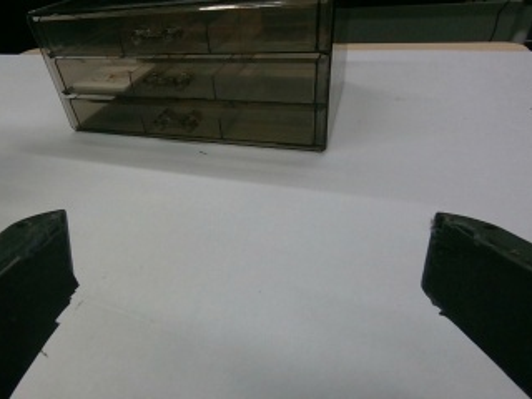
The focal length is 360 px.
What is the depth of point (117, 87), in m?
0.29
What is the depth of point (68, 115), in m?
0.33
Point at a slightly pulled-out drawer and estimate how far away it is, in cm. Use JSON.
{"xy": [261, 123], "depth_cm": 26.3}
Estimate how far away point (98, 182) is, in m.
0.27
